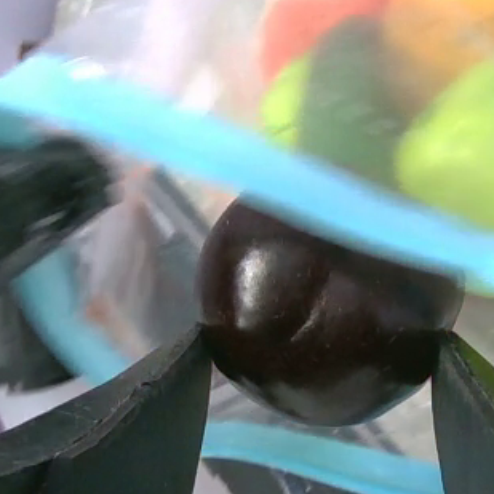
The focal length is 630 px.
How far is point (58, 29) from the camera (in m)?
0.555
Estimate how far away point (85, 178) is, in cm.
13.2
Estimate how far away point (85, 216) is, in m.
0.135
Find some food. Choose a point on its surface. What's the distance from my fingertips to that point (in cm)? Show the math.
Where the fingertips would meet: pixel (319, 345), depth ~ 14.9 cm
Food: pixel (323, 330), depth ~ 12.4 cm
Ahead = object depth - fingertip depth = 12.4 - 14.9 = -2.5 cm
Right of the fingertips ~ 0.2 cm
Down from the fingertips ~ -0.6 cm
Total distance = sqrt(ahead**2 + right**2 + down**2) = sqrt((-2.5)**2 + 0.2**2 + (-0.6)**2) = 2.6 cm
